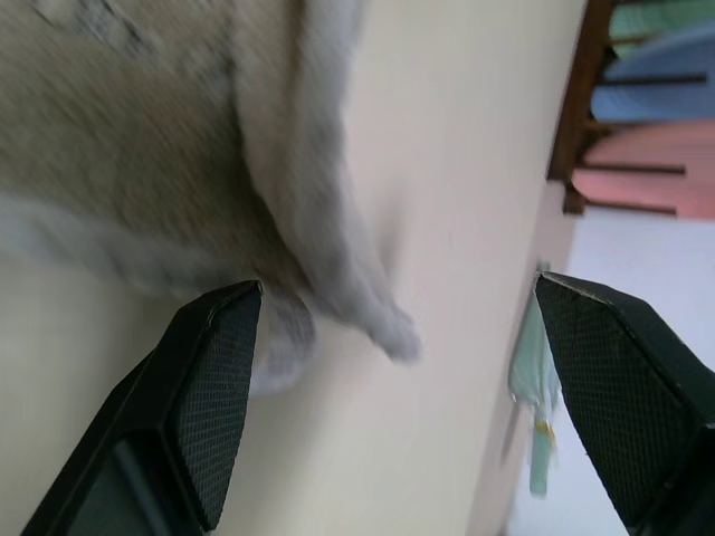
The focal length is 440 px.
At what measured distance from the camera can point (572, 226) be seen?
1.864 ft

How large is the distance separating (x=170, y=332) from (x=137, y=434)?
0.059ft

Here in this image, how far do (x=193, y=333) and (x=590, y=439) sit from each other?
0.237 ft

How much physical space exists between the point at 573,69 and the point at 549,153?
7.7 centimetres

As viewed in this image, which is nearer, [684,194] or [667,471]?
[667,471]

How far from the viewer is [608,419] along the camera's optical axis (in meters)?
0.07

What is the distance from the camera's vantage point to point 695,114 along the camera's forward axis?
0.42 meters

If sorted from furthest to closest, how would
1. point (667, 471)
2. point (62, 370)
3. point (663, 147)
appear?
point (663, 147)
point (62, 370)
point (667, 471)

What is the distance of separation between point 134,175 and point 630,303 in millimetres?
87

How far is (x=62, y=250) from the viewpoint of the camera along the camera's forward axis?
0.246 feet

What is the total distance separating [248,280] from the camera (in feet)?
0.28

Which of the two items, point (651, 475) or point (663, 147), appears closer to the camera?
point (651, 475)

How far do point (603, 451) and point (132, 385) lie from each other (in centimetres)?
7.7

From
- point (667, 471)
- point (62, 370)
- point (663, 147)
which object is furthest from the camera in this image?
point (663, 147)

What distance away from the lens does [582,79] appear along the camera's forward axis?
1.316ft

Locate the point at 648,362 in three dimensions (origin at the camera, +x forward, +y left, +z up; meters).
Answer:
(0.065, -0.044, -0.014)

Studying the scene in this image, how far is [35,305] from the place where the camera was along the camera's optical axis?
0.08m

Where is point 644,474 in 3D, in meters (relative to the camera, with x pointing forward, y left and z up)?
(0.066, -0.044, -0.031)

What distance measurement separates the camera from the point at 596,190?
455 millimetres

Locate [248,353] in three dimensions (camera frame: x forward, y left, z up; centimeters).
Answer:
(8.8, 2.1, -1.7)

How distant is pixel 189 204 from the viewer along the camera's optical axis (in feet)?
0.27

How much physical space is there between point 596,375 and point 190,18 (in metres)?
0.10

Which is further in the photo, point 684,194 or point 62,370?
point 684,194
